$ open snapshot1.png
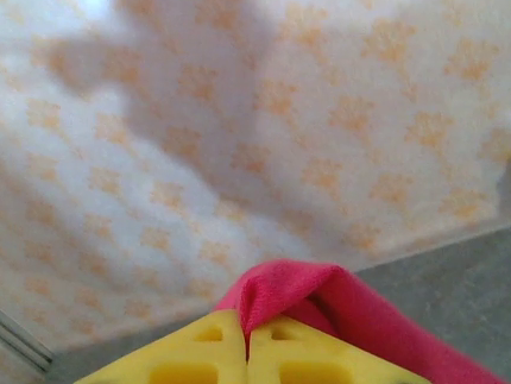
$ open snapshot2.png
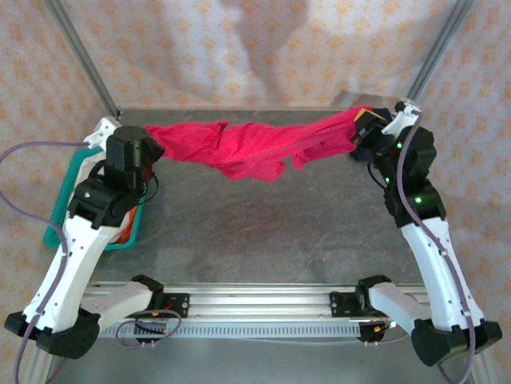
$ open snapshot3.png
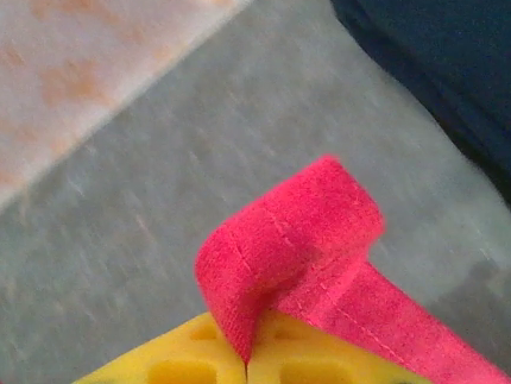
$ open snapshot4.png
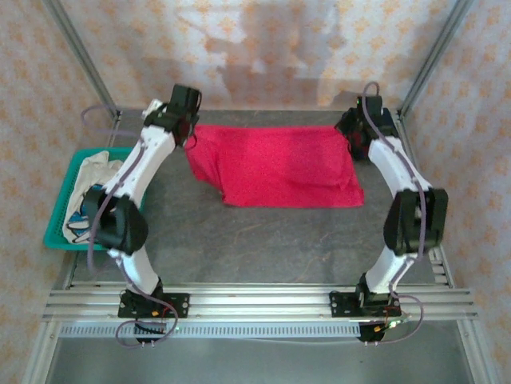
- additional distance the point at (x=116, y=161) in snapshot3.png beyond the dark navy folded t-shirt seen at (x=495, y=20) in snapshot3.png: 19 cm
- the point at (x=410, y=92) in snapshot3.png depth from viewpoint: 26 cm
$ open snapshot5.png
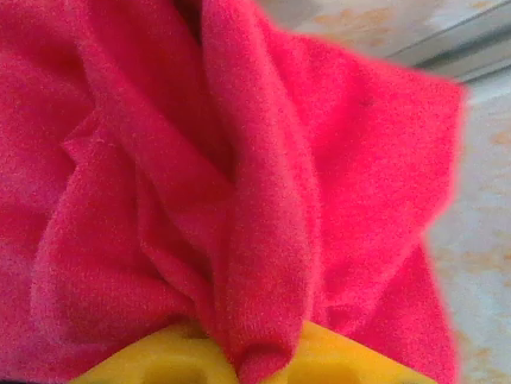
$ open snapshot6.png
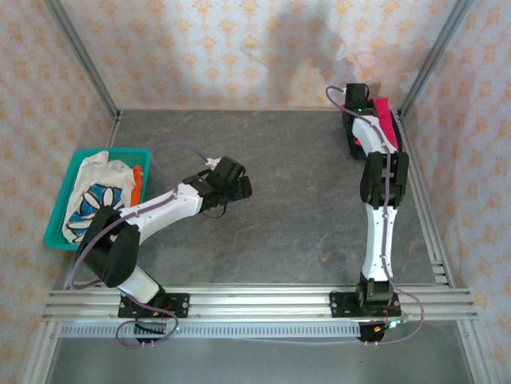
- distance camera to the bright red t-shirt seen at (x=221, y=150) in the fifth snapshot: 8 cm
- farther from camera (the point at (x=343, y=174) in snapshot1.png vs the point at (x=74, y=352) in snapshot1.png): the point at (x=74, y=352) in snapshot1.png
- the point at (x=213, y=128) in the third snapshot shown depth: 35 cm
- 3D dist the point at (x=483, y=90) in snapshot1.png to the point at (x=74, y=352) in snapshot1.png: 85 cm
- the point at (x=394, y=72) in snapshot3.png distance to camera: 26 cm
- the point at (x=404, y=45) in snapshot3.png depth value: 22 cm
